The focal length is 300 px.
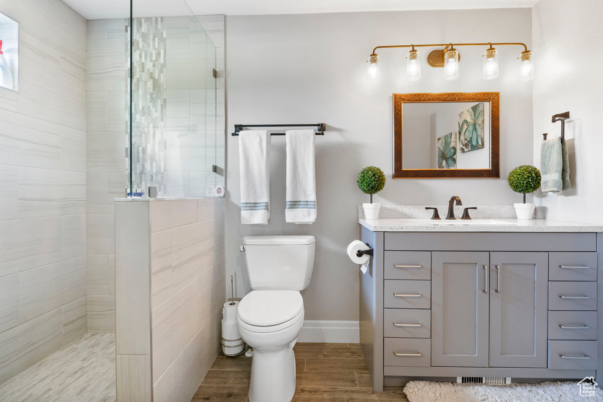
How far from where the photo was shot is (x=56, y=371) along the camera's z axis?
169cm

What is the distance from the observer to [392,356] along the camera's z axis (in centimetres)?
159

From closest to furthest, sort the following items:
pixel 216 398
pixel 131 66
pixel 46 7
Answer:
1. pixel 131 66
2. pixel 216 398
3. pixel 46 7

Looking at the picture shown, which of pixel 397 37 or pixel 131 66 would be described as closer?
pixel 131 66

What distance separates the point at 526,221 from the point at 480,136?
2.03ft

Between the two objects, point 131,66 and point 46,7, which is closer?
point 131,66

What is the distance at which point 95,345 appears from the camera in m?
1.99

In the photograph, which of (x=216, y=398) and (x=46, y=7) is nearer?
(x=216, y=398)

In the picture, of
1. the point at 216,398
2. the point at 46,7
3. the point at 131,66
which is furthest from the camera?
the point at 46,7

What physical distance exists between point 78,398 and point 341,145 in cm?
204

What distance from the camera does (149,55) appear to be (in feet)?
4.40

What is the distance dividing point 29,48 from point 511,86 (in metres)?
2.98

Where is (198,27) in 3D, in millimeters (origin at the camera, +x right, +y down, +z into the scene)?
(-640, -1076, 1883)

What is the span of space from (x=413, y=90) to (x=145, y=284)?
1.98 m

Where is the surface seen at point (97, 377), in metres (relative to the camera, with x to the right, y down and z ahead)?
(-1.12, 0.97, 1.66)

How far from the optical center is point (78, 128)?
2.06 metres

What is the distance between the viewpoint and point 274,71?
2139 millimetres

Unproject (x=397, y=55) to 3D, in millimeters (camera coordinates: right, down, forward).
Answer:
(664, -1003, 2096)

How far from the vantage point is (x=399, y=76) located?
6.88 ft

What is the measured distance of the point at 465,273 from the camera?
1577 millimetres

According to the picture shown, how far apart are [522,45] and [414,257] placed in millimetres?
1674

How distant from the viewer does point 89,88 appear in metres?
2.12

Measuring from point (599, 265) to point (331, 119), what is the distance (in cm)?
168
